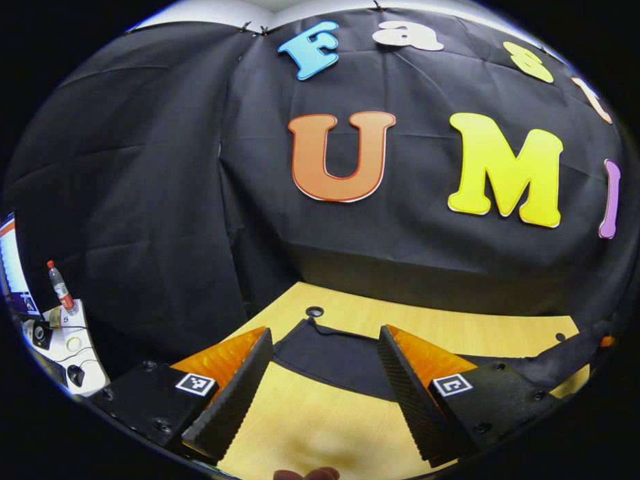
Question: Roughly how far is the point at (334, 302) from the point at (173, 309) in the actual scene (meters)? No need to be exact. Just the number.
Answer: 0.61

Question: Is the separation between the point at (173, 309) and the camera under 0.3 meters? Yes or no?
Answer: no

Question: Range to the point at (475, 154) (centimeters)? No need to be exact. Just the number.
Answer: 38

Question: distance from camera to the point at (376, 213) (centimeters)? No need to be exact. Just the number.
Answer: 55

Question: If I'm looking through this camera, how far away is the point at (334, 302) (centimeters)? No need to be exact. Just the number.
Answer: 67

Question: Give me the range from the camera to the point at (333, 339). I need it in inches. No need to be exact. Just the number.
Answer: 20

